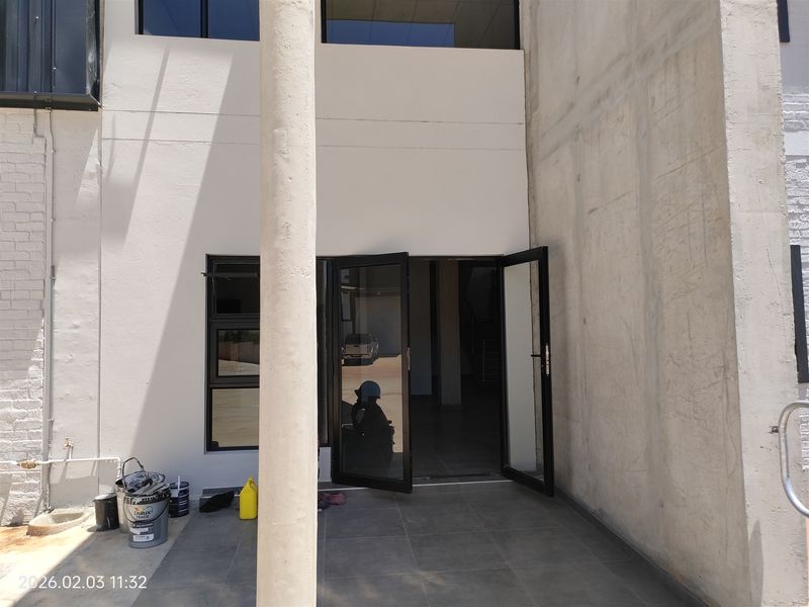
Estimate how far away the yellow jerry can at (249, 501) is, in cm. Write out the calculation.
Opposite edges: (248, 478), (248, 520)
Real span ~ 34.1 cm
Apparent span = 520 - 478 = 42 px
Focal length ~ 580 px
Distance from the camera = focal length * real span / apparent span = 580 * 34.1 / 42 = 470.9 cm
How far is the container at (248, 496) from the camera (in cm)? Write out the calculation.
Opposite edges: (249, 478), (249, 520)
Real span ~ 34.2 cm
Apparent span = 520 - 478 = 42 px
Distance from the camera = focal length * real span / apparent span = 580 * 34.2 / 42 = 472.3 cm
